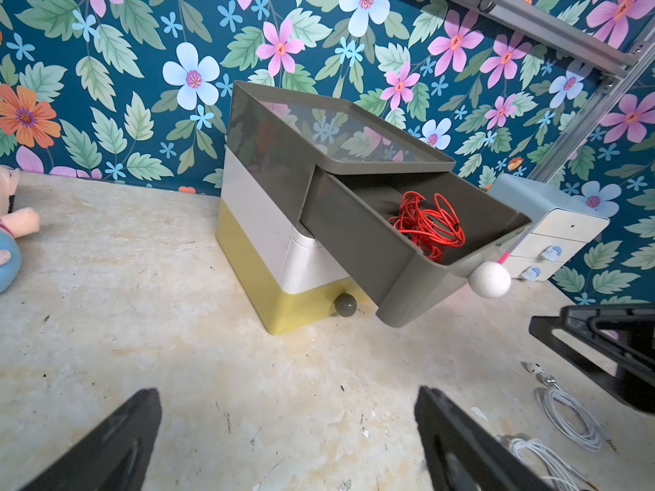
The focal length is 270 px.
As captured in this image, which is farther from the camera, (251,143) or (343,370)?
(343,370)

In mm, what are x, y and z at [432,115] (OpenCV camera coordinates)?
(215, -256, 611)

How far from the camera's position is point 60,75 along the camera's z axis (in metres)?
0.36

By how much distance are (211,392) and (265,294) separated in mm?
109

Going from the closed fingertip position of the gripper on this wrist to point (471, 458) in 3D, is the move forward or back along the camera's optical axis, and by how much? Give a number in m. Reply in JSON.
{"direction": "back", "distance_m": 0.028}

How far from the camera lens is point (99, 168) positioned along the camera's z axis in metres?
0.45

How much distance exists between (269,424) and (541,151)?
0.88 m

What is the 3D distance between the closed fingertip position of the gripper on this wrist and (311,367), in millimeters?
242

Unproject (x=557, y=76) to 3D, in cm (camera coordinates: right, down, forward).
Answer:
(48.1, -33.6, 65.3)

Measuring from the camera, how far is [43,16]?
325 millimetres

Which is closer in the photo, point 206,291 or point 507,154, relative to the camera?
point 206,291

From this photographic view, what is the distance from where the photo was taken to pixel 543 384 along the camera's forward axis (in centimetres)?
45.0

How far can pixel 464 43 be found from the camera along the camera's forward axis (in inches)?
21.37

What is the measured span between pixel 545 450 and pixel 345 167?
39.8cm

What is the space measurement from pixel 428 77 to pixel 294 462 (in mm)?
620

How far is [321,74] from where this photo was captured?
489 mm

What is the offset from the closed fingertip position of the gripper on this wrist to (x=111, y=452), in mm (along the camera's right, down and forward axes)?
(-44, 0, -30)

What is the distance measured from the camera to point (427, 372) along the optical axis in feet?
1.25

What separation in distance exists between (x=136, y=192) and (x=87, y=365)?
0.999ft

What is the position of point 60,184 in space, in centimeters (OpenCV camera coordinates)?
(-43.1, -9.3, 39.0)

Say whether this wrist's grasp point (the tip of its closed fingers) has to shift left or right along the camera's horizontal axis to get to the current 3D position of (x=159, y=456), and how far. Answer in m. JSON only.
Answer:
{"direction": "left", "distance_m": 0.125}

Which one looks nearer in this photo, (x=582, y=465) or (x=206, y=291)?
(x=206, y=291)

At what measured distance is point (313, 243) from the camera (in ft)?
0.84

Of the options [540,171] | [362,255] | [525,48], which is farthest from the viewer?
[540,171]

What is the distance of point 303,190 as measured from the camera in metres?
0.24

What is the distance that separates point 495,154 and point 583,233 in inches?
9.44

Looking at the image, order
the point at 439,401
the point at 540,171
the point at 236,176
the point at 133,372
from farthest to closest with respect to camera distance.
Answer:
the point at 540,171
the point at 236,176
the point at 133,372
the point at 439,401
